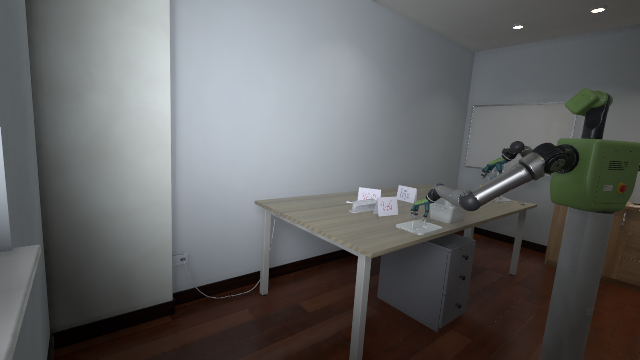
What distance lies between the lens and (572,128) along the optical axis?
11.330ft

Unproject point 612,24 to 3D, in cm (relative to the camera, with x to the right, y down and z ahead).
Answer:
(302.1, -160.6, 307.5)

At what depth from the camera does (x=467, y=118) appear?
4392 mm

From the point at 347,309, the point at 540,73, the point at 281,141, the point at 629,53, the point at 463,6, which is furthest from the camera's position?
the point at 540,73

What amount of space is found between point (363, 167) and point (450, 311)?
5.205 ft

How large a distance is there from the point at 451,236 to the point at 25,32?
2695 millimetres

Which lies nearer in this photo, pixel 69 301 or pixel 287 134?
pixel 69 301

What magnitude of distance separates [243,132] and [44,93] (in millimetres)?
1117

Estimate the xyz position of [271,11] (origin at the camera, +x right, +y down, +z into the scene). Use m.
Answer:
(-0.368, -1.280, 2.262)

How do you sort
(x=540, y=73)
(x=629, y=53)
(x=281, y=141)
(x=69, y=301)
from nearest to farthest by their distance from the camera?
(x=69, y=301)
(x=281, y=141)
(x=629, y=53)
(x=540, y=73)

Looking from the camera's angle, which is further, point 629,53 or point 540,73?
point 540,73

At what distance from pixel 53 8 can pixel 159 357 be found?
1.883 metres

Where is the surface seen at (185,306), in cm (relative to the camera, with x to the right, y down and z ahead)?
(-96.7, 90.9, 214.0)

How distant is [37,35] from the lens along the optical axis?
1.439 metres

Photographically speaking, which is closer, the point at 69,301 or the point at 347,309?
the point at 69,301

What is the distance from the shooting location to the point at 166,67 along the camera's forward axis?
70.87 inches

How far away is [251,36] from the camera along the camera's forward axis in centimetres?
219.5

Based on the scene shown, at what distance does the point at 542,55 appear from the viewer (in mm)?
3658

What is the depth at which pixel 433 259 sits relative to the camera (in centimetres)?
202.5

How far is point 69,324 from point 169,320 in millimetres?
523

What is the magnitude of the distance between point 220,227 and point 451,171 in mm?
3450

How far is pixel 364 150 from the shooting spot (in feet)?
10.305

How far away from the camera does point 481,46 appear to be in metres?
4.012
